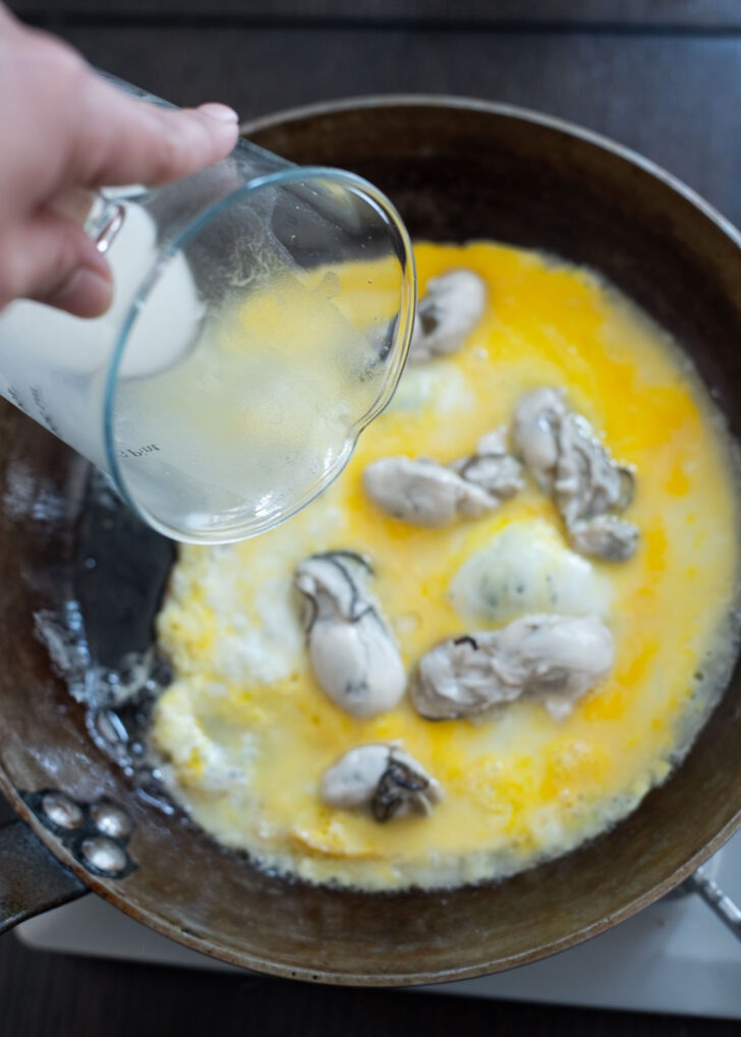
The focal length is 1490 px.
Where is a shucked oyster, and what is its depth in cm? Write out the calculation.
Location: (514, 667)
Opposite edges: (410, 690), (614, 646)
Apparent span = √((614 - 410)² + (690 - 646)²) = 209 px
Actual span ≈ 6.2 cm
Depth = focal length × actual span / apparent span = 1490 × 6.2 / 209 = 44.2 cm
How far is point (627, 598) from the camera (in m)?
0.465
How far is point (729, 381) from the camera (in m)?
0.472
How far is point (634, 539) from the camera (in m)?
0.462
